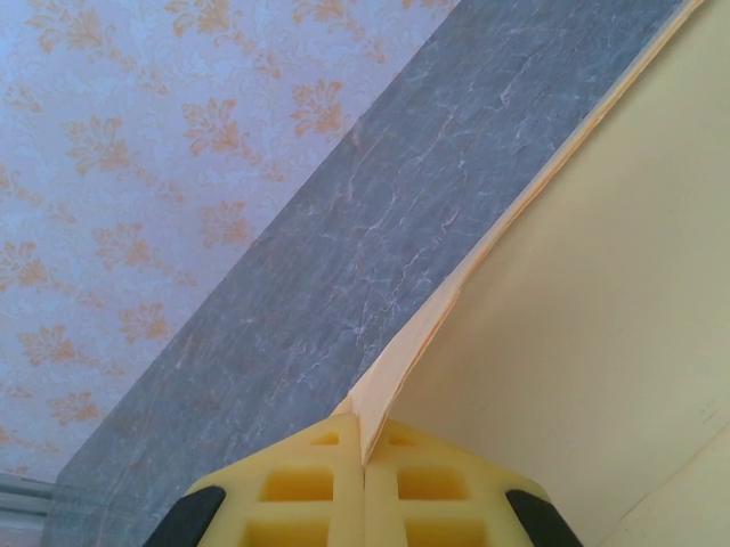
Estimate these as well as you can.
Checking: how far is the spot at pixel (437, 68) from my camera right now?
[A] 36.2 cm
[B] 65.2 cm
A
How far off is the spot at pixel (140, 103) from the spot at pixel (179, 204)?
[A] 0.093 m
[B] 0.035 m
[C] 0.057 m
A
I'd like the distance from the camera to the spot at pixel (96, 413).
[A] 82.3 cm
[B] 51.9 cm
B
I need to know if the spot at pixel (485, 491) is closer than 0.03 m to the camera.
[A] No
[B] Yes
A
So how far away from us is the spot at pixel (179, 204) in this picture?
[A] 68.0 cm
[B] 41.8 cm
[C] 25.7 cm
B
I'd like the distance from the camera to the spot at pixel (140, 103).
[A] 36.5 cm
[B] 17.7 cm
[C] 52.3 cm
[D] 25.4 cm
A
